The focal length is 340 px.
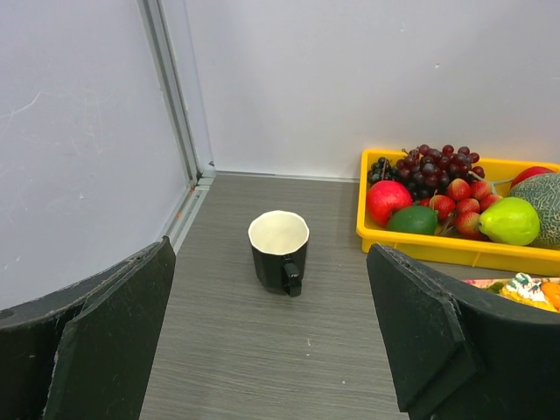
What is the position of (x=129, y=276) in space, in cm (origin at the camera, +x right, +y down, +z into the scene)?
(-4.6, 2.0, 10.3)

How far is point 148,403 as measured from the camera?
0.410 metres

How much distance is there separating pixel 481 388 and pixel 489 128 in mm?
689

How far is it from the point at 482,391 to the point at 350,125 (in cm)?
64.4

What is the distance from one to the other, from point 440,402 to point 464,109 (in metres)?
0.652

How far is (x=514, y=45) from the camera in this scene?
0.544 meters

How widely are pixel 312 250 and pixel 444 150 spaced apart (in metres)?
0.318

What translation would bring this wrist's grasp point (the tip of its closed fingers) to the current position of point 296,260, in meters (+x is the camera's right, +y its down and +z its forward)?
(0.023, 0.046, 0.304)

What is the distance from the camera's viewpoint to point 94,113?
1.567ft

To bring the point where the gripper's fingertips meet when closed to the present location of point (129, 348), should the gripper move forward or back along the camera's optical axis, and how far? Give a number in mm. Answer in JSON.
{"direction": "back", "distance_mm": 47}

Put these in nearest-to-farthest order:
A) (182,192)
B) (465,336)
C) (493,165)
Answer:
(465,336) → (493,165) → (182,192)

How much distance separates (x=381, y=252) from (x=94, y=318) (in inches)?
3.92

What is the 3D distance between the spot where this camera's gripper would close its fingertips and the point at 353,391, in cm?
34.2

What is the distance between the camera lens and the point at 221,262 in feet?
1.873

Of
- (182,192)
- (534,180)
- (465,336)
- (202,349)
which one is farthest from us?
(182,192)

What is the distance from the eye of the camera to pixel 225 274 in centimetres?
55.3

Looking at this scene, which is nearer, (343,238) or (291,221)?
(291,221)

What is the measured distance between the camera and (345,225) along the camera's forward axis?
0.627 m

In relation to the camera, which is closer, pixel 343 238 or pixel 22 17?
pixel 22 17

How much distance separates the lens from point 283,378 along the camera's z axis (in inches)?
16.81

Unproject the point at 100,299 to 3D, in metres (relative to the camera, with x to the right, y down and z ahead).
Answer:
(-0.046, 0.022, 0.086)

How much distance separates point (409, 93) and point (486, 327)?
0.628 meters

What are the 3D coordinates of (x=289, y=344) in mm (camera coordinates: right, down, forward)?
(11, 178, 460)

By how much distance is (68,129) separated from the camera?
1.428 feet

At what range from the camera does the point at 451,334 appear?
0.268 feet

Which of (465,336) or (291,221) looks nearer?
(465,336)

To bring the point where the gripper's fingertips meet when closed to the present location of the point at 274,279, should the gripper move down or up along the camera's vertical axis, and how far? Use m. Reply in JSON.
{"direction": "down", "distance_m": 0.076}
